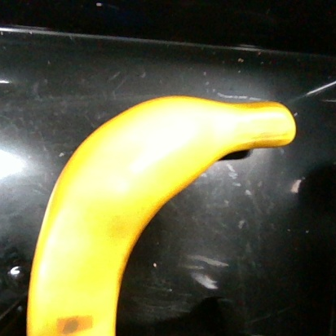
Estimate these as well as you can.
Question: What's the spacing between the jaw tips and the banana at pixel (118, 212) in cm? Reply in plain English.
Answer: Right now, the banana at pixel (118, 212) is 8.4 centimetres from the gripper tips.

